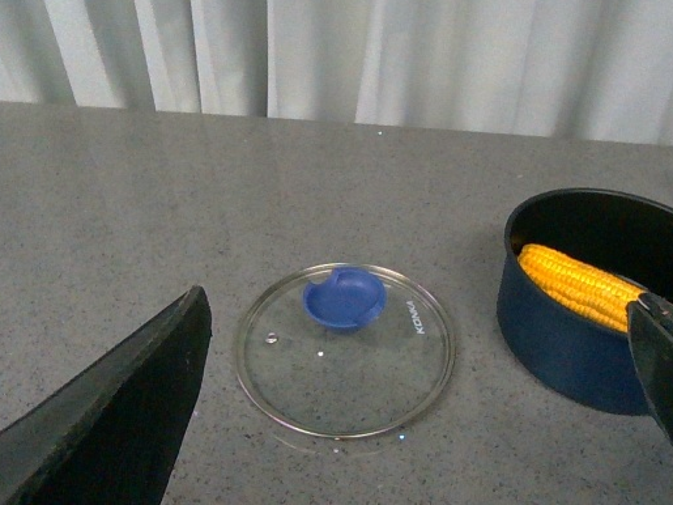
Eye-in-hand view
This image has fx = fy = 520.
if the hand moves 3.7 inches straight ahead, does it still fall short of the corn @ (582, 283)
yes
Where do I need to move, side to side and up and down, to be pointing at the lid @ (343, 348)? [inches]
Jog 1.0 inches left and 9.1 inches down.
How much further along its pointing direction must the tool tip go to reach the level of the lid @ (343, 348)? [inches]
The lid @ (343, 348) is 8.4 inches ahead.
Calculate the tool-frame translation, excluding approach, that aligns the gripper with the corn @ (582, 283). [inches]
The sideways and vertical offset from the gripper's axis to the corn @ (582, 283) is 5.9 inches right and 6.9 inches down.
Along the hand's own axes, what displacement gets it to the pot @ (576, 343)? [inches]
You'd move 5.0 inches right, 7.1 inches down and 6.6 inches forward.
